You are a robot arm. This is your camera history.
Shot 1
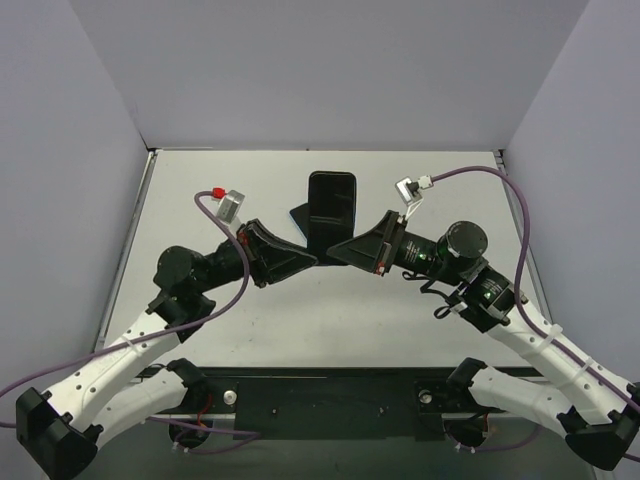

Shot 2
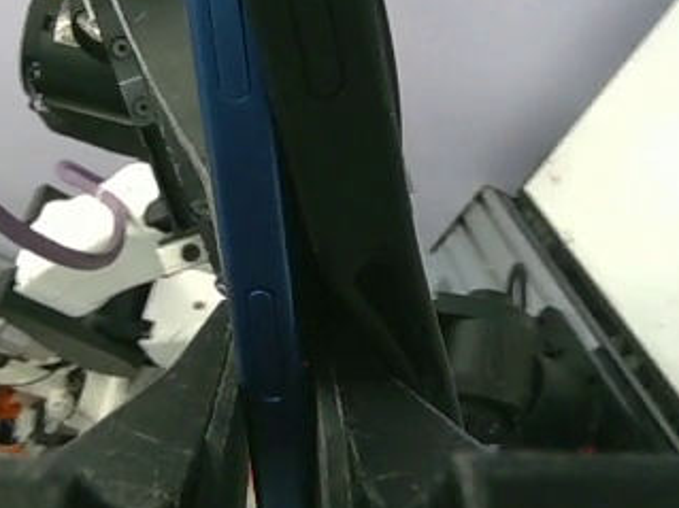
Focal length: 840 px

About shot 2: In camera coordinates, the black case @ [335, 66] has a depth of 0.083 metres.
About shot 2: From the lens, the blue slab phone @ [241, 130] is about 0.088 metres away.
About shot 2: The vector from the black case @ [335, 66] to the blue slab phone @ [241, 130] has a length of 0.013 metres.
